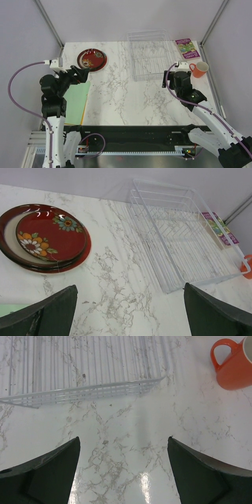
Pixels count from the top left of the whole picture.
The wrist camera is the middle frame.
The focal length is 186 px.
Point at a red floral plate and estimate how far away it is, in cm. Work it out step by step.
Location: (51, 235)
Edges: (17, 236), (85, 236)
Apparent size = 85 − 17 = 68 px
Actual size ≈ 15.8 cm
Distance = focal length × actual size / apparent size = 186 × 15.8 / 68 = 43.2 cm
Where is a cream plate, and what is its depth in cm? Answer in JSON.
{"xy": [9, 232], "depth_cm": 42.0}
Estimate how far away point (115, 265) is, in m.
0.55
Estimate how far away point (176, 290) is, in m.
0.58
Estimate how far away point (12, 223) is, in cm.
43.4
